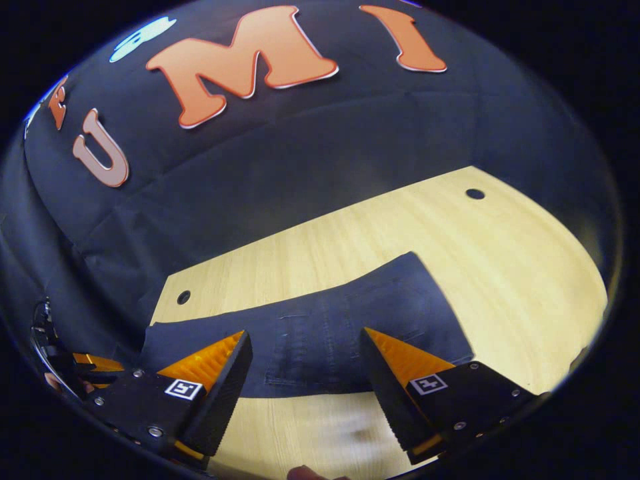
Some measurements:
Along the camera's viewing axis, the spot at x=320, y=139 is 43.3 cm out.
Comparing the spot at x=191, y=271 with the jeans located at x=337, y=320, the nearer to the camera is the jeans located at x=337, y=320.
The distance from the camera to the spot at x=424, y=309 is 26.1 cm.
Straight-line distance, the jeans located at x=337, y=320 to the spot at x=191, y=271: 56.9 cm.
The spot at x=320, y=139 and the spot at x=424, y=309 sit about 42.7 cm from each other.
